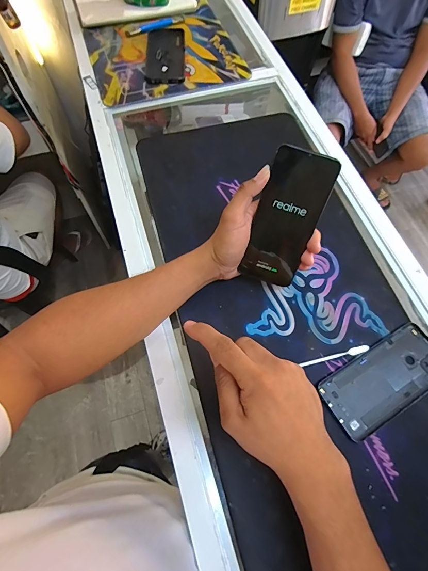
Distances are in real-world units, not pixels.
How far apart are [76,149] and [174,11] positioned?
28.47 inches

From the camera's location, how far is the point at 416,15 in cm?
117.0

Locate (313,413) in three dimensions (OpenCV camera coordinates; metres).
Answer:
(0.090, 0.115, 0.276)

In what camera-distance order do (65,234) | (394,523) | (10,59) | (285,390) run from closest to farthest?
(285,390)
(394,523)
(10,59)
(65,234)

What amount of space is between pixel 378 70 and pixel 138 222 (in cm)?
140.4

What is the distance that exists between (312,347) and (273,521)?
0.633 ft

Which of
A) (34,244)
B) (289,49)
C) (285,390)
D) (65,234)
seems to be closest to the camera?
(285,390)

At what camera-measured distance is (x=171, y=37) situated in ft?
2.12

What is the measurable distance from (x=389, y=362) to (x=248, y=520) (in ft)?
0.80

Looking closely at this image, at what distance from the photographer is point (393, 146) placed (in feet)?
4.51

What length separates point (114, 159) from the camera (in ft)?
1.68

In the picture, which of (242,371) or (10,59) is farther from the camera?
(10,59)

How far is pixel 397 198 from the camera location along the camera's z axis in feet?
5.73

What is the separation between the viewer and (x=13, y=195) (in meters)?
1.12

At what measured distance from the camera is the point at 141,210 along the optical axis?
1.585ft

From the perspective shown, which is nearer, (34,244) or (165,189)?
(165,189)

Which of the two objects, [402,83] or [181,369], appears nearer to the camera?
[181,369]

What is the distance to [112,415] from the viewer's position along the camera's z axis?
4.272 ft

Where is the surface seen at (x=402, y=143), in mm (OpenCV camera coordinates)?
(828, -624, 1353)

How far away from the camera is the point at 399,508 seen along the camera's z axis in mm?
324

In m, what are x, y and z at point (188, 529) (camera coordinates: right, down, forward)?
(-0.026, 0.251, 0.317)

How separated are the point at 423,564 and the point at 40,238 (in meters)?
1.22

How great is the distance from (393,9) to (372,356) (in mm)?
1458
